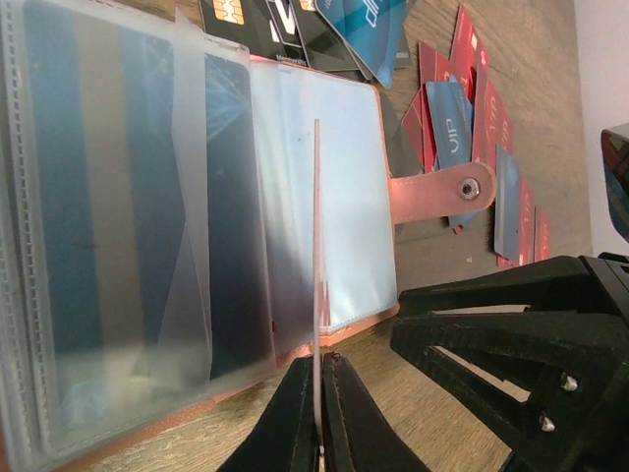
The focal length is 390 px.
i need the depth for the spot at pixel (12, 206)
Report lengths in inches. 2.8 in.
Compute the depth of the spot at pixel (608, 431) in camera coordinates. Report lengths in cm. 12.8 cm.
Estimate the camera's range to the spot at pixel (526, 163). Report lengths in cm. 35.9 cm.
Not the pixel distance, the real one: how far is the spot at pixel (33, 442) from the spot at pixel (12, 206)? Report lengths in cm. 4.5 cm.
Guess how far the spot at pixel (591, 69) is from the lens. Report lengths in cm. 61.9 cm.
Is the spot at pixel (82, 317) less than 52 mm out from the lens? No.
